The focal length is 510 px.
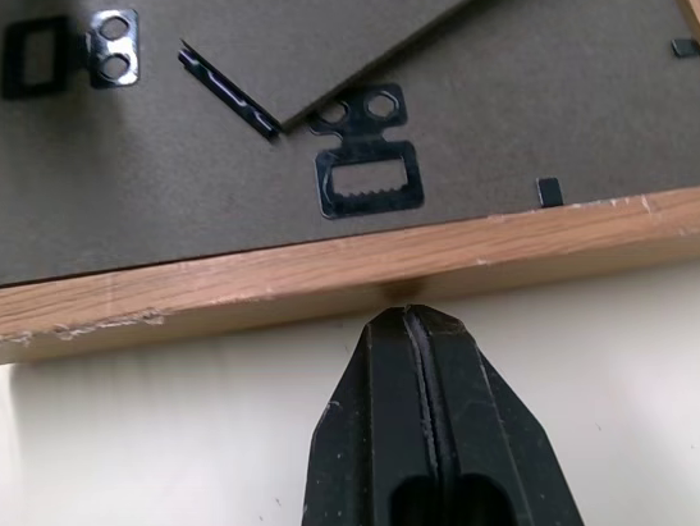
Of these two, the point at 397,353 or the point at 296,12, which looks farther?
the point at 296,12

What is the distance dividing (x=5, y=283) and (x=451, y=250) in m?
0.081

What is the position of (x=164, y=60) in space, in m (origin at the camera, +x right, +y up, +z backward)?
(-0.040, 0.043, -0.109)

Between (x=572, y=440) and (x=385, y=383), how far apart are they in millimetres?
53

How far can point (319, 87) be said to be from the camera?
10.1cm

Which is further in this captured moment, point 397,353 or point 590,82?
point 590,82

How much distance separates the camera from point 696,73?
10.5 cm

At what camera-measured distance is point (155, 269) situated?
0.089 m

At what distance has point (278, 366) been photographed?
106 millimetres

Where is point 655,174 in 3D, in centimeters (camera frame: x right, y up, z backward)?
(5.9, 1.7, -9.6)

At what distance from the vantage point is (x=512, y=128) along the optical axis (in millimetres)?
101

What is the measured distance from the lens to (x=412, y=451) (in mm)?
60

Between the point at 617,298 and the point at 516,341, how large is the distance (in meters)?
0.024

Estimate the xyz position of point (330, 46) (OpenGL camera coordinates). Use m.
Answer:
(-0.004, 0.044, -0.104)

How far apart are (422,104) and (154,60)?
0.191 feet

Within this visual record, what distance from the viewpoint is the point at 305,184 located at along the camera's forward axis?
0.096m

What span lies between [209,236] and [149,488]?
2.07 inches

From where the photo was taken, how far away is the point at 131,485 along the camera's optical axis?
100mm

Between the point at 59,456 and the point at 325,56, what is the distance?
0.098 metres

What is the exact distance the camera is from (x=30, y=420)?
0.345ft

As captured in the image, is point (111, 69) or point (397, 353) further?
point (111, 69)
